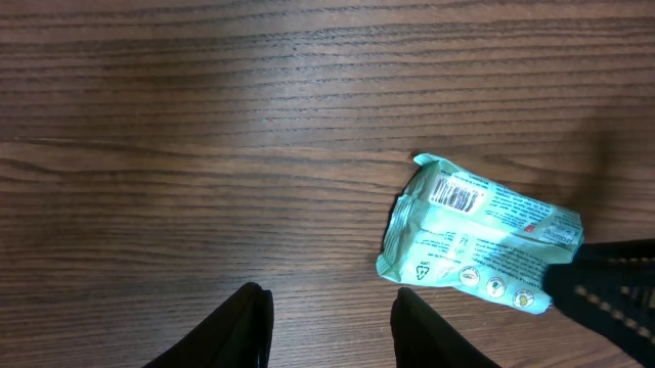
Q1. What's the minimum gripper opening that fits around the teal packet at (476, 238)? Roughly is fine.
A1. My estimate is 7 centimetres.

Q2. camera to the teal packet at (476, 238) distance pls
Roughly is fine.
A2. About 20 centimetres from the camera.

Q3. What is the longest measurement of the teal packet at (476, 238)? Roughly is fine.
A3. close to 10 centimetres

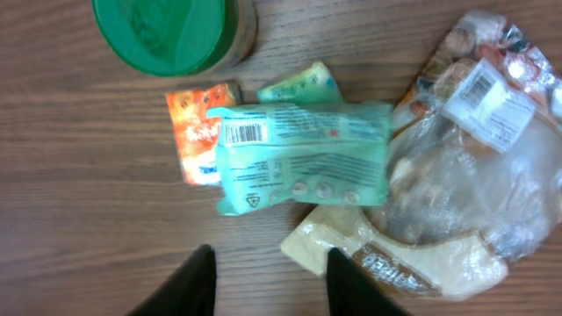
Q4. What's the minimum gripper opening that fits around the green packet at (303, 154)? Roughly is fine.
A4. My estimate is 6 centimetres.

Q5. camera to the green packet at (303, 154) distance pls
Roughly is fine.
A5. About 18 centimetres from the camera.

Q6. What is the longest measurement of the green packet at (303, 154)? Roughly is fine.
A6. close to 11 centimetres

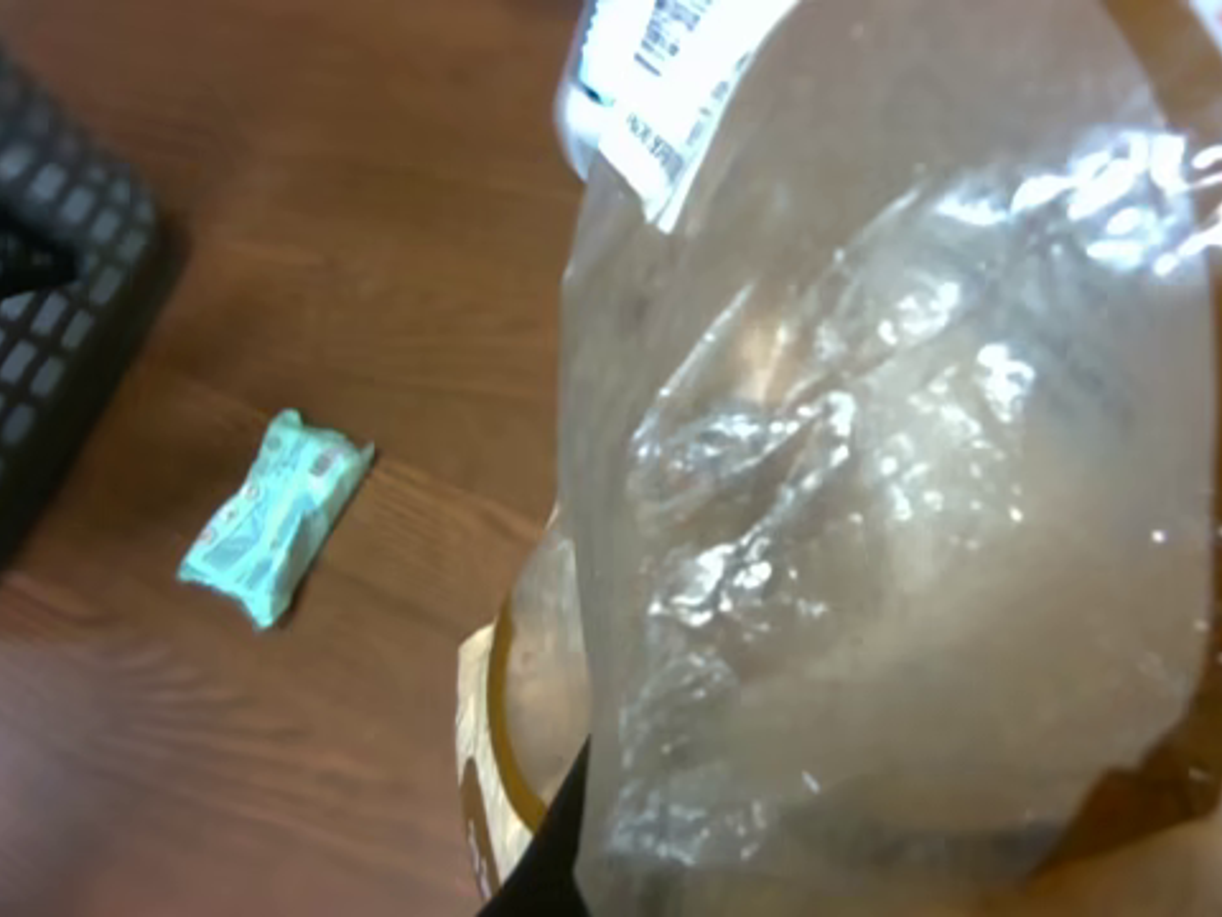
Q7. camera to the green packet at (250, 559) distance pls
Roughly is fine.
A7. About 50 centimetres from the camera.

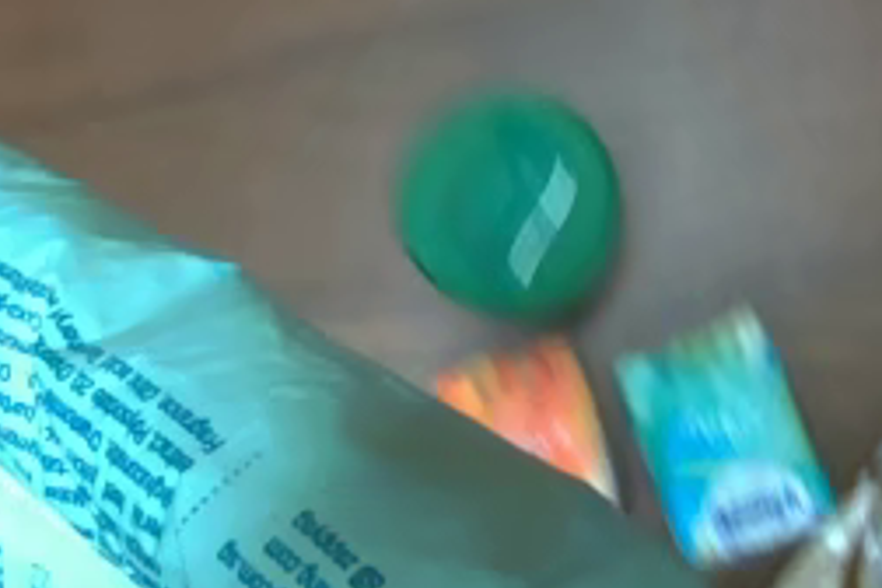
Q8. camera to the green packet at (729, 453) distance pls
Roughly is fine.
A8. About 37 centimetres from the camera.

